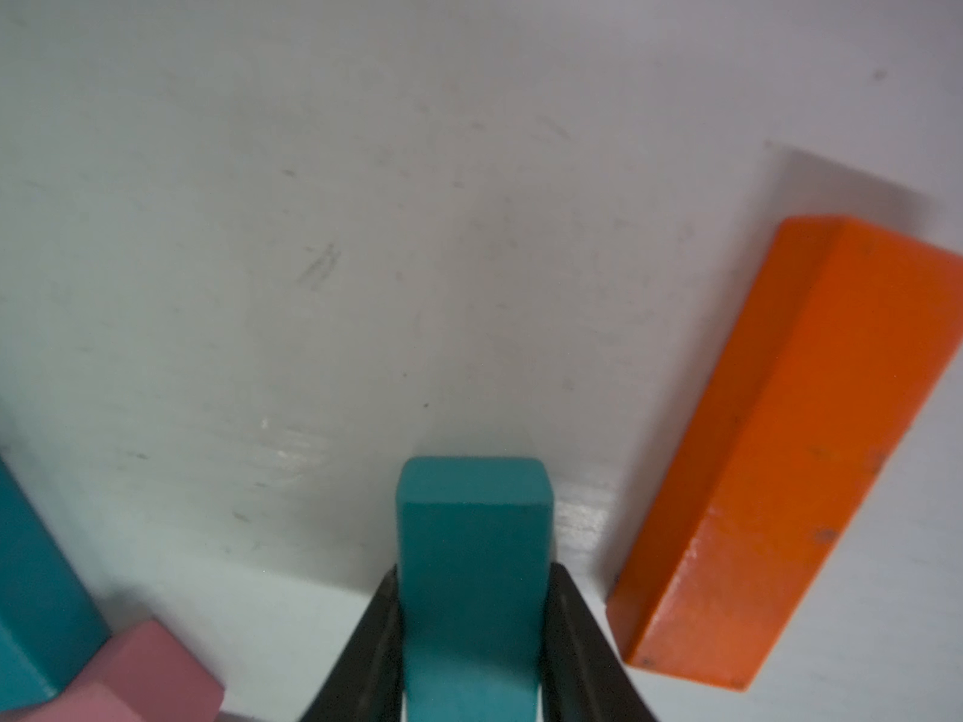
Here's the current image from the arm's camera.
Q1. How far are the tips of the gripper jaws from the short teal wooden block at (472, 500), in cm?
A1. Approx. 3.5 centimetres

